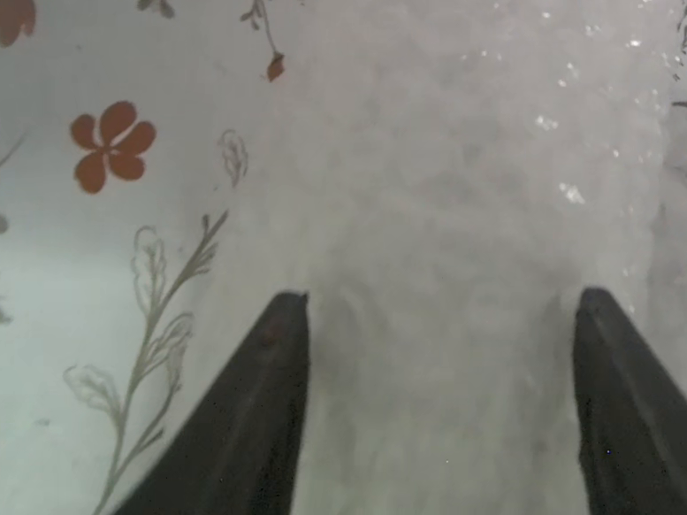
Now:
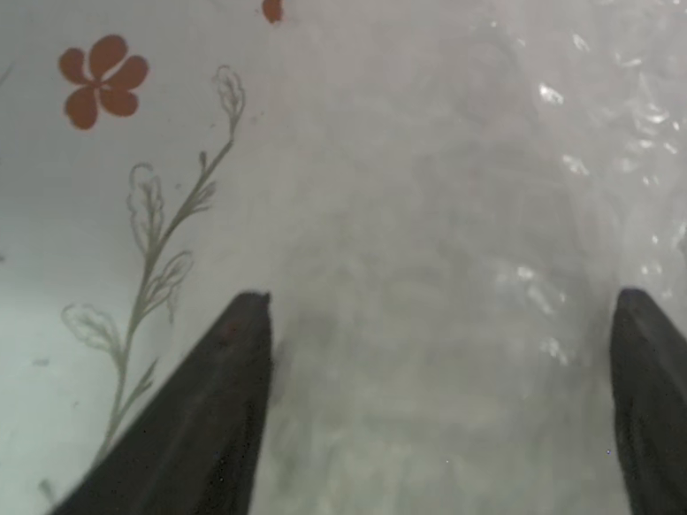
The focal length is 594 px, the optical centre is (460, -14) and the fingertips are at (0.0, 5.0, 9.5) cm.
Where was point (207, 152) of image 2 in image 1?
[209, 215]
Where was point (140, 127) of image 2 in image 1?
[145, 191]
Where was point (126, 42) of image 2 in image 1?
[135, 108]
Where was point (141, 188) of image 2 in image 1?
[144, 251]
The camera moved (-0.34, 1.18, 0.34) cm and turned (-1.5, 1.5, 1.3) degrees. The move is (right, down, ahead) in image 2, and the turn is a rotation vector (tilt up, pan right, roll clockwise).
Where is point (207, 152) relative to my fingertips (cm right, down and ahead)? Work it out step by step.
In image 1: (209, 215)
Lens distortion: small, but non-square pixels can throw off triangulation
Depth ≈ 12.5 cm
Right of the camera ≈ -5.3 cm
Down from the camera ≈ 3.3 cm
Offset = (right, down, depth) − fingertips = (-5.3, 3.3, 12.5) − (0.0, 5.0, 9.5) = (-5.3, -1.7, 3.0) cm
Is that point where the fingertips would close? no
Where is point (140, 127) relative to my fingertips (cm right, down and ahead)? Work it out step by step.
In image 1: (145, 191)
Lens distortion: small, but non-square pixels can throw off triangulation
Depth ≈ 11.9 cm
Right of the camera = (x − centre x) × depth / focal length = (140 − 460) × 11.9 / 594 = -6.4 cm
Down from the camera = (y − centre y) × depth / focal length = (127 − (-14)) × 11.9 / 594 = 2.8 cm
Offset = (right, down, depth) − fingertips = (-6.4, 2.8, 11.9) − (0.0, 5.0, 9.5) = (-6.4, -2.2, 2.4) cm
Is that point where the fingertips would close? no
